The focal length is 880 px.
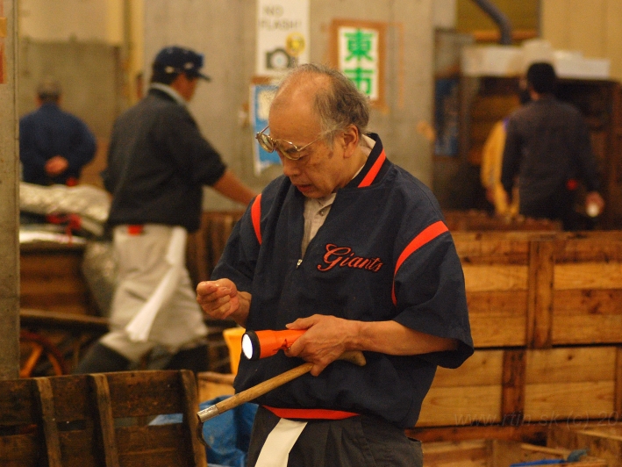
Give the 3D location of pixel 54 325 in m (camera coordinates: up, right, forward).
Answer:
(-0.61, -1.70, 5.86)

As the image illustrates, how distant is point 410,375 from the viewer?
246cm

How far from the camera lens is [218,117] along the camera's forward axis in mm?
8901

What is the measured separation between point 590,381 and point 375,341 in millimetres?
2158

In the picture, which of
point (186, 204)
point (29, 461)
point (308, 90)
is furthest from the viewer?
point (186, 204)

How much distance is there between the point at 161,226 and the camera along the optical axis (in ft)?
17.7

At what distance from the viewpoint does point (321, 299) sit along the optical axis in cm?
244

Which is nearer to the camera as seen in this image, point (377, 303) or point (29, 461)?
point (377, 303)

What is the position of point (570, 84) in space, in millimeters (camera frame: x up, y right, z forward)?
(1931, 3372, 11341)

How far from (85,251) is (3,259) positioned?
283cm

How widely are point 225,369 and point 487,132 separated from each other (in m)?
5.86

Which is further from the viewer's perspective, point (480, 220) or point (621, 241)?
point (480, 220)

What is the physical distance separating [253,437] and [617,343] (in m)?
2.22

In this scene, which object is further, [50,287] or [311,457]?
[50,287]

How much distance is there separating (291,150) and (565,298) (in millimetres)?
2190

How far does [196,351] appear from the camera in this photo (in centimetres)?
563

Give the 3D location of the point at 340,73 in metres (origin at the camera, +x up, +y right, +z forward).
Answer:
(0.45, 0.08, 2.48)

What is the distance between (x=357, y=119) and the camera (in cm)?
245

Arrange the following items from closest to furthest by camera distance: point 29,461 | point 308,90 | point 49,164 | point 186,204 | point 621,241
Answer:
point 308,90 < point 29,461 < point 621,241 < point 186,204 < point 49,164

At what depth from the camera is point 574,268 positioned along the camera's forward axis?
4.10 m

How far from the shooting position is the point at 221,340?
277 inches

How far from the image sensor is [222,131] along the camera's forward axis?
8.93 m

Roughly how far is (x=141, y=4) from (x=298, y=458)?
7644 mm
